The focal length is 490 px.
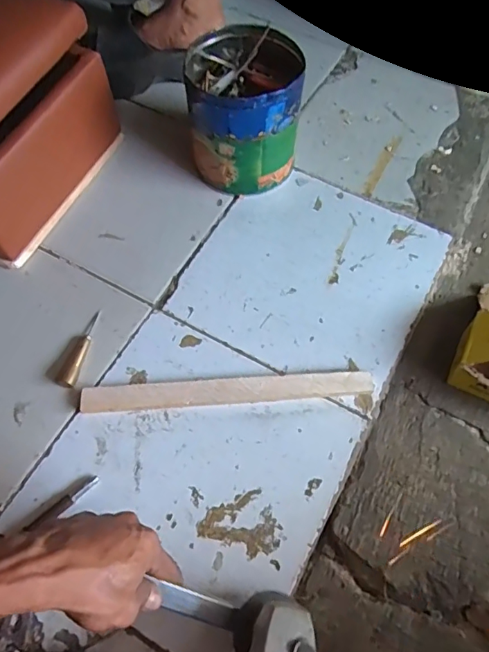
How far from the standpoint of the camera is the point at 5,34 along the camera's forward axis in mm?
831

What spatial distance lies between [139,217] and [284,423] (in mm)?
344

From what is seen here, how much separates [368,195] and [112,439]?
0.477 m

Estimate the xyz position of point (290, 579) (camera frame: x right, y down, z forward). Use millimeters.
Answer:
(45, 248, 478)

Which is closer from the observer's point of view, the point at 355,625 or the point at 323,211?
the point at 355,625

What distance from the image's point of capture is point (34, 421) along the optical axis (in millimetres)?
545

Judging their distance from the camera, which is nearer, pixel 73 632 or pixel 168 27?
pixel 73 632

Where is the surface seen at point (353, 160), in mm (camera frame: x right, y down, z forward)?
(163, -247, 731)

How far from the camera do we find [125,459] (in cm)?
53.0

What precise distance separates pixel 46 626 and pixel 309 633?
24.9 cm

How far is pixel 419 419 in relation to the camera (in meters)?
0.565

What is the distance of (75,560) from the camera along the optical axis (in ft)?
1.132

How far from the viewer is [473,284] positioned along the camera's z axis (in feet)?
2.136

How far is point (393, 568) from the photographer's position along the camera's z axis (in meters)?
0.491

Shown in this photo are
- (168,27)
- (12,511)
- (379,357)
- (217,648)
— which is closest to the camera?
(217,648)

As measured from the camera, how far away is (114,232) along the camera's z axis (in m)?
0.659

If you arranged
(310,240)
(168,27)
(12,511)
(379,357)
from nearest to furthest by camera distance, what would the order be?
(12,511) < (379,357) < (310,240) < (168,27)

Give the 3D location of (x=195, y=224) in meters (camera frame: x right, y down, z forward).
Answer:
(-0.067, -0.140, 0.673)

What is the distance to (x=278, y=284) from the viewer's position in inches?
24.80

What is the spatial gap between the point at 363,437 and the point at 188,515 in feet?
0.689

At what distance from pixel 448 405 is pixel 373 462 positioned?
0.377 ft

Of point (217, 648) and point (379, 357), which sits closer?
point (217, 648)

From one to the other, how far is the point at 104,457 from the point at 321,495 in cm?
23.6
